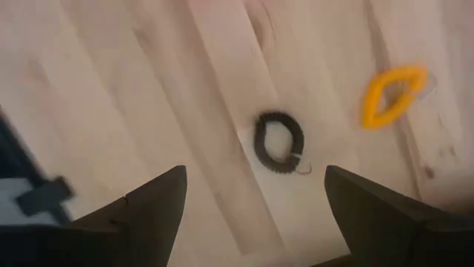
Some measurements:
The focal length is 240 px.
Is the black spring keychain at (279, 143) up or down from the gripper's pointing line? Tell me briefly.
Shift down.

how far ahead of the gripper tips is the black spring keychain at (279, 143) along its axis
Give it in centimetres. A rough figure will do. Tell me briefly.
11 cm in the pointing direction.

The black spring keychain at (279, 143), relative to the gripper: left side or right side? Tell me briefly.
Should be right.

